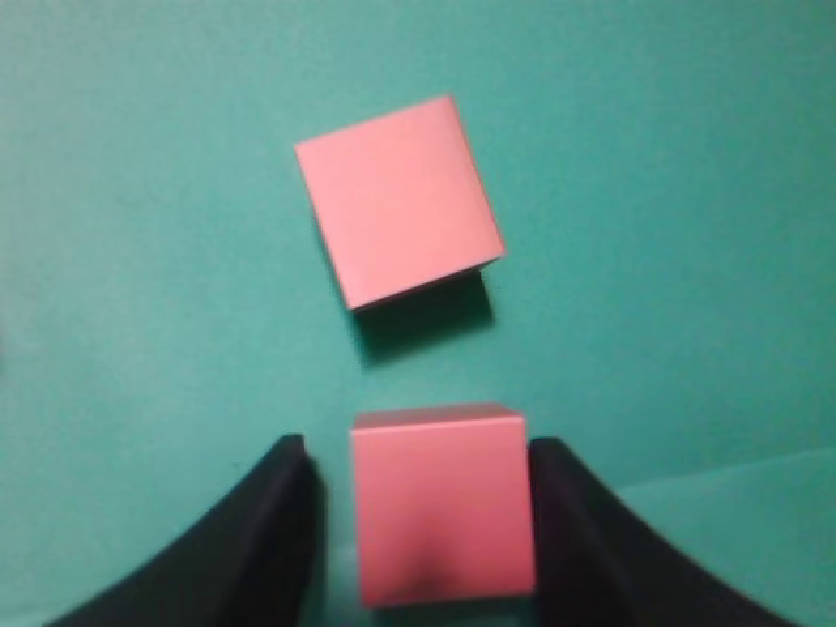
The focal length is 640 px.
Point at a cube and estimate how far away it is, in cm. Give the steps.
Position in the image: (443, 502)
Opposite edges: (356, 511), (531, 498)
Size in pixels = sqrt((531 - 356)^2 + (511 - 498)^2) = 175 px
True size ≈ 2.9 cm
Depth = focal length * true size / size in pixels = 640 * 2.9 / 175 = 10.6 cm
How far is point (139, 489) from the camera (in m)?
0.13
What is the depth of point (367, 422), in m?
0.12
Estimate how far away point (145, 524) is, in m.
0.09
